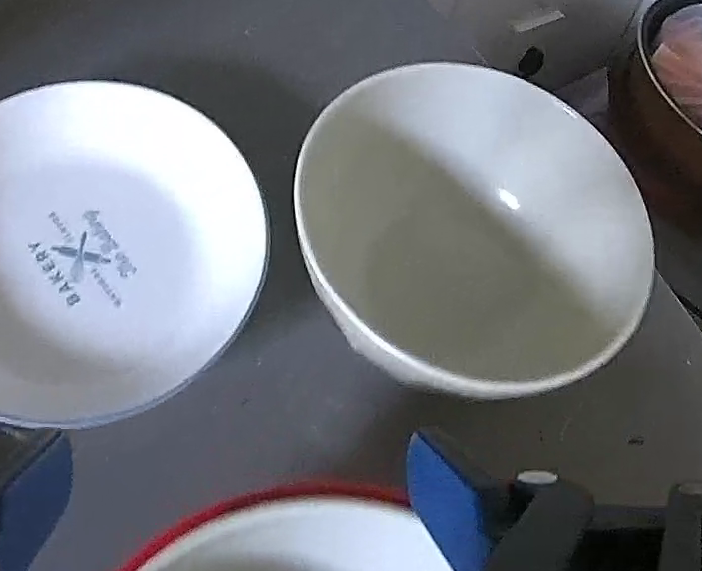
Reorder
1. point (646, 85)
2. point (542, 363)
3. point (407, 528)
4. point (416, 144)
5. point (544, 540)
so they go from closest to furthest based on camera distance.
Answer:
point (544, 540) → point (407, 528) → point (542, 363) → point (416, 144) → point (646, 85)

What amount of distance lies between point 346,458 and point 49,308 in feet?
0.486

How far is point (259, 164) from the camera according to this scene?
1.235 ft

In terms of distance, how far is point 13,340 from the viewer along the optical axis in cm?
30.3

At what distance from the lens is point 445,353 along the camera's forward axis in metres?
0.342

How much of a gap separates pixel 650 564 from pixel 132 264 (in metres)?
0.283

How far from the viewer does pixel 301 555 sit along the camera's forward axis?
0.699 feet

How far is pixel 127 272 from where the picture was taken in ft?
1.083

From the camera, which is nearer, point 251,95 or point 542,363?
point 542,363

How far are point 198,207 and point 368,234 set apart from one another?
0.265ft

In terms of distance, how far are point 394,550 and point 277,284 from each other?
0.530 ft

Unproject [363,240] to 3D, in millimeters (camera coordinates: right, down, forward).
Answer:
(6, -21, 347)

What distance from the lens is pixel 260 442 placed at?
31.0cm

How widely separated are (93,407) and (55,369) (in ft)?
0.109

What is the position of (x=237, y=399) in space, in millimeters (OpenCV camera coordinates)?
(-48, 50, 317)

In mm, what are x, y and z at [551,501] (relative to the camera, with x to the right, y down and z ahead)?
(27, 29, 94)

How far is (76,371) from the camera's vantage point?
0.982 ft

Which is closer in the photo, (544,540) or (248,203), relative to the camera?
(544,540)

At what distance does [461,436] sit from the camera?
327 millimetres

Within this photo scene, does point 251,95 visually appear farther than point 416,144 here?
Yes

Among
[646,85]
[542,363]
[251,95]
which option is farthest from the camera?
[646,85]

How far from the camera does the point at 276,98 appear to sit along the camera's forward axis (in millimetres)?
398

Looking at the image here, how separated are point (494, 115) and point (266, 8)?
17.5 centimetres
